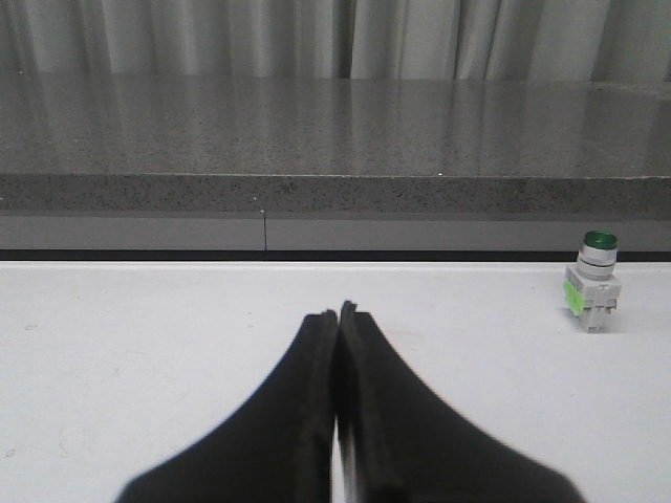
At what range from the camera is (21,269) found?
51.9 cm

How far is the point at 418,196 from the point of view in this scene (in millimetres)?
507

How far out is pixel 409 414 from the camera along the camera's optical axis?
0.077 meters

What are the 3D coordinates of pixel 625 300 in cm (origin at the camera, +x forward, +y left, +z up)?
(47.9, -26.7, -6.6)

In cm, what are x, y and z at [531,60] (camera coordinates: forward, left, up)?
(111.0, -41.7, 36.0)

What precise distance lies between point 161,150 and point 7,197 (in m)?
0.154

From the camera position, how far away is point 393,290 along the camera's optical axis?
0.492 m

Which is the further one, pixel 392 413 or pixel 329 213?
pixel 329 213

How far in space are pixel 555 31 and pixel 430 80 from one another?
28.1 centimetres

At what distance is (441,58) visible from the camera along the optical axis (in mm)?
1060

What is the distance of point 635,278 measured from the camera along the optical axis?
51.7cm

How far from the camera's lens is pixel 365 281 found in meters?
0.507

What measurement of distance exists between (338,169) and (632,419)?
32.1 centimetres

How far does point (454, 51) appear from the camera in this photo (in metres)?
1.071

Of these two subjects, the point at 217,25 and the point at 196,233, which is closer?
the point at 196,233

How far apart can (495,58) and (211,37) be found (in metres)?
0.588

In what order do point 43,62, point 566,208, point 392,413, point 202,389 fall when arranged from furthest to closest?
point 43,62, point 566,208, point 202,389, point 392,413

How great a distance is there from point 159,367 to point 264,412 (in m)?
0.342

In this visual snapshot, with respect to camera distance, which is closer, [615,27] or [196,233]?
[196,233]

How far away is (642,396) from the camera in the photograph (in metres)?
0.366

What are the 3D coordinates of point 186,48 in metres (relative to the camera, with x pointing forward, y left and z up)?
(1.049, 0.305, 0.364)

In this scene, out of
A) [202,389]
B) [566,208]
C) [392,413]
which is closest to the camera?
[392,413]

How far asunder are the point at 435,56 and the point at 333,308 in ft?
2.498
